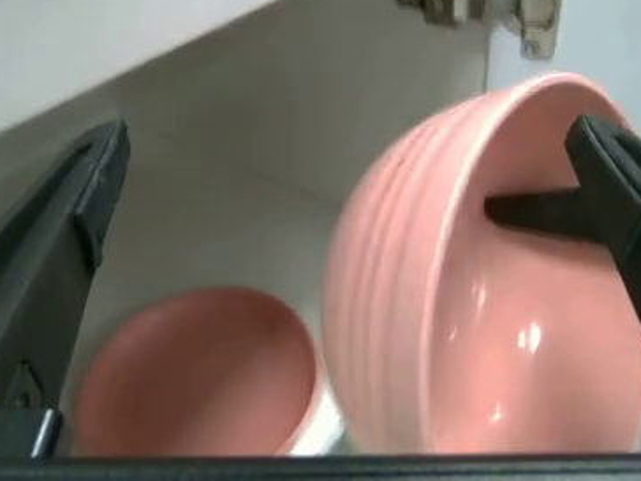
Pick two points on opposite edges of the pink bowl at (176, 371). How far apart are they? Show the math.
True size ≈ 16.5 cm
Edge pixels: (88, 371), (316, 371)
Size in pixels = 316 - 88 = 228 px
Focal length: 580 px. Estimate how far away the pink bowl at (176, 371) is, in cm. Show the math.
Depth = focal length · true size / size in pixels = 580 · 16.5 / 228 = 42.0 cm
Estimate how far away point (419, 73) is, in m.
0.40
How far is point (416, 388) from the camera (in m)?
0.14
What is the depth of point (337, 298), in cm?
17.0
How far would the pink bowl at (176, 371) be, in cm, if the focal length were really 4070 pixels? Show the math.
Depth = focal length · true size / size in pixels = 4070 · 16.5 / 228 = 294.5 cm
